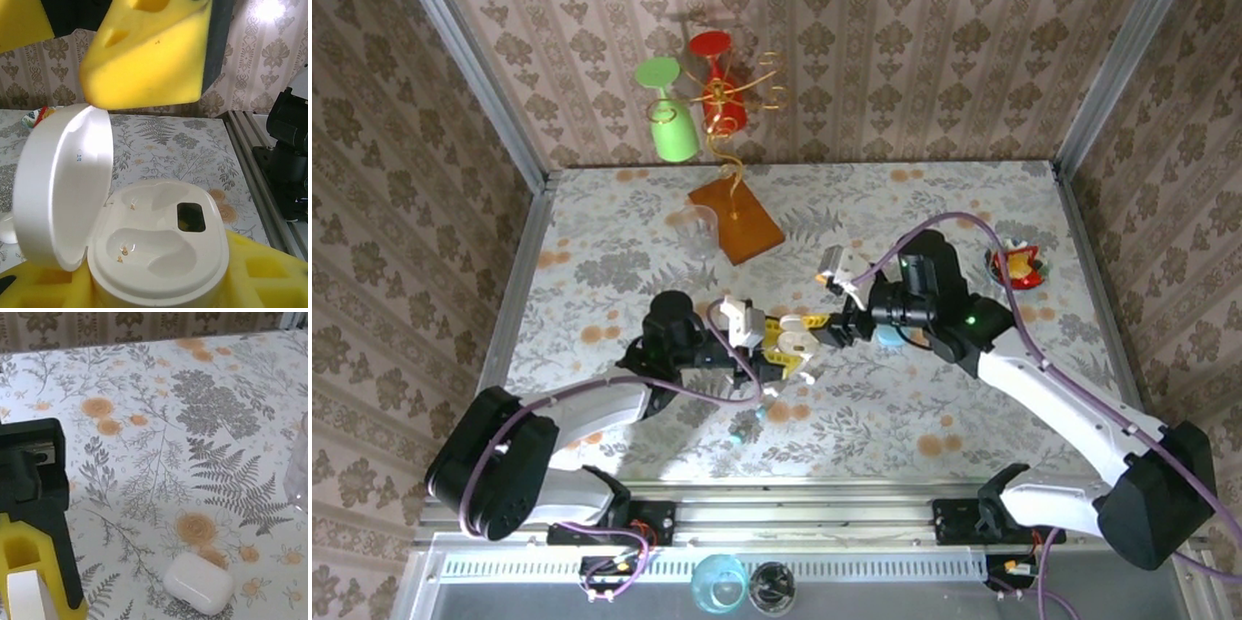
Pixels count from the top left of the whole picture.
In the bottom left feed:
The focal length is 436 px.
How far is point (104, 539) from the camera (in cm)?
41.7
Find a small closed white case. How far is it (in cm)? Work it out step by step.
Pixel: (198, 581)
Opposite edges: (170, 565), (228, 601)
Size in pixels = sqrt((228 - 170)^2 + (601 - 565)^2) = 68 px
Physical size: about 5.8 cm
Depth = focal length * physical size / size in pixels = 436 * 5.8 / 68 = 37.2 cm
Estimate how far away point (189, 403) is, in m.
0.57
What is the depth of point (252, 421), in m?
0.56
